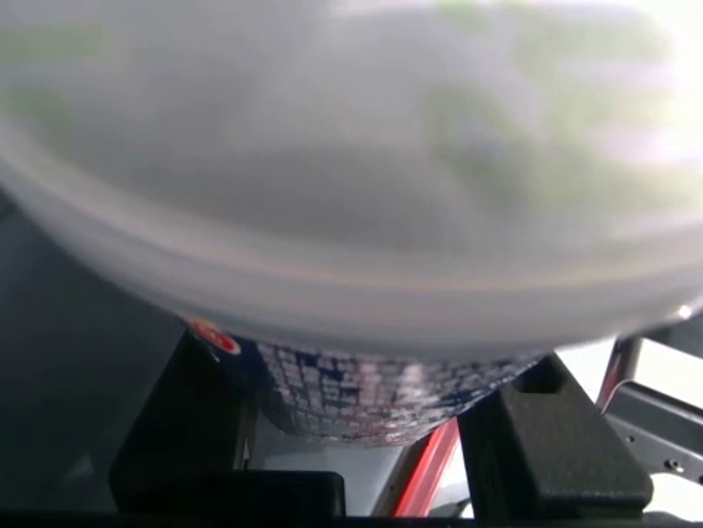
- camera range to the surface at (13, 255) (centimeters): 25.6
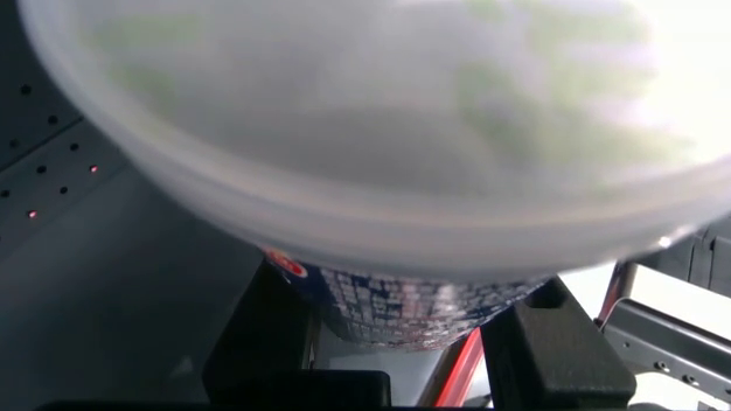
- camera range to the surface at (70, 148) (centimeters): 24.9
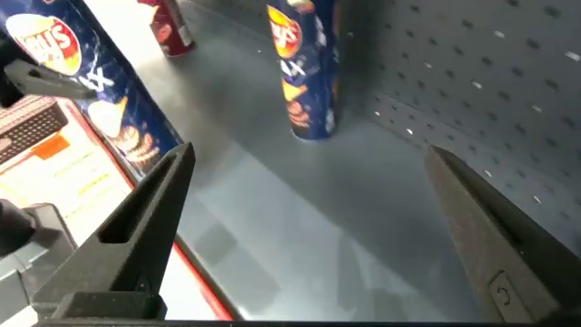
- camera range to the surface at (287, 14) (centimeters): 24.4
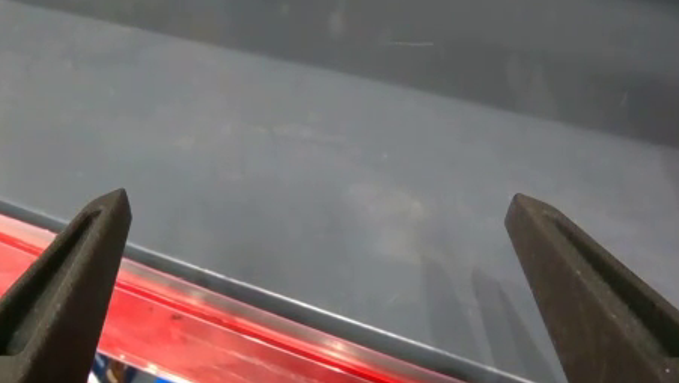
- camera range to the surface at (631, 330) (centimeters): 8.6
